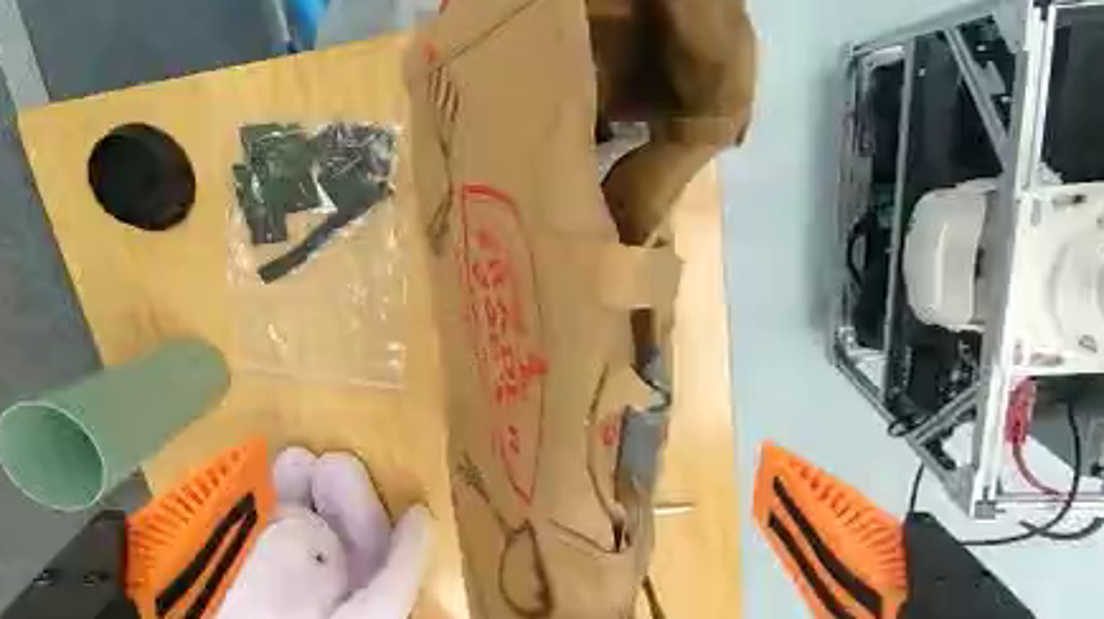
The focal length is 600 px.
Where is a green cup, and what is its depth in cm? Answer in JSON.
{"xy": [87, 424], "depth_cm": 42.1}
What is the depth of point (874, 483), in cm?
123.1
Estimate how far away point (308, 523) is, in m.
0.497
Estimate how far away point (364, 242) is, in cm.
51.7
